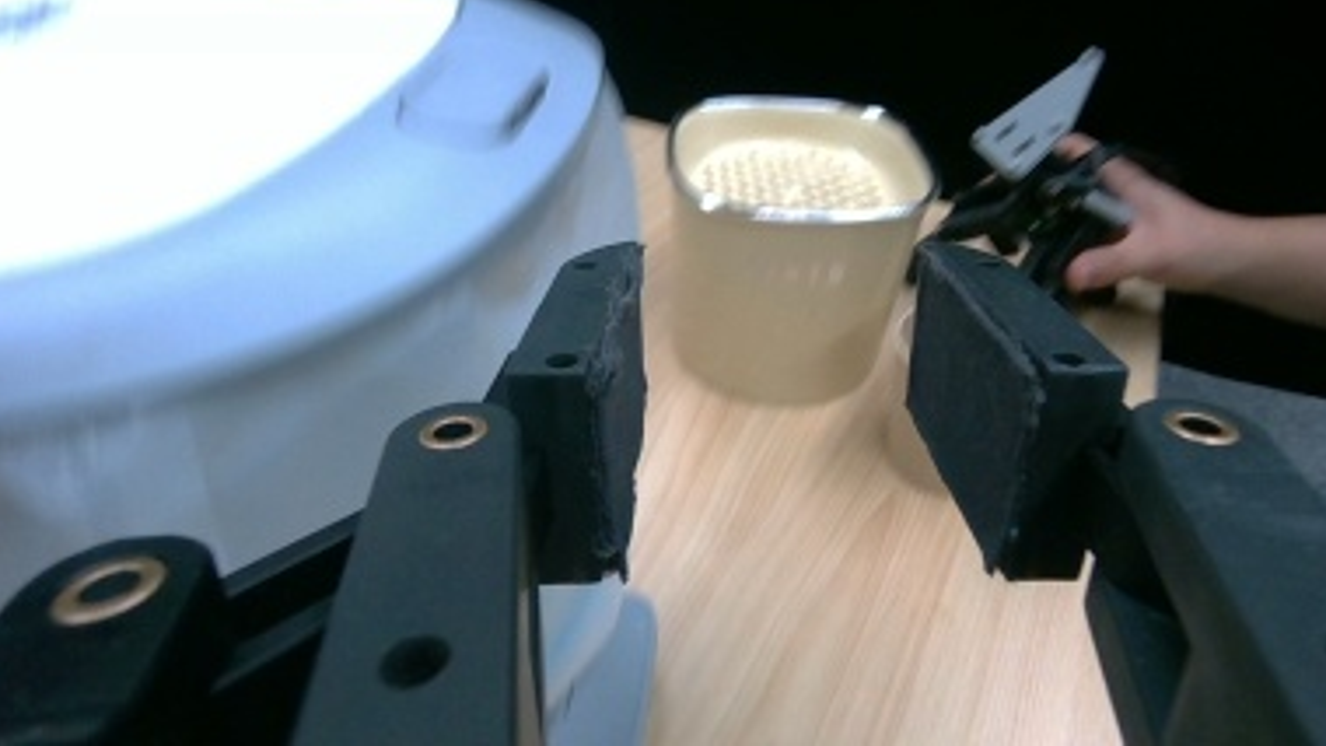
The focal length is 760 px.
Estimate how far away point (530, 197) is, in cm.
13.2
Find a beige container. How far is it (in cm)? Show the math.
Pixel: (802, 176)
Edge pixels: (802, 99), (802, 401)
Apparent span = 401 - 99 = 302 px
Real span ≈ 18.7 cm
Depth = focal length × real span / apparent span = 760 × 18.7 / 302 = 47.1 cm
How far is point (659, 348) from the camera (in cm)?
47.9
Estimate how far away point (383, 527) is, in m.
0.061
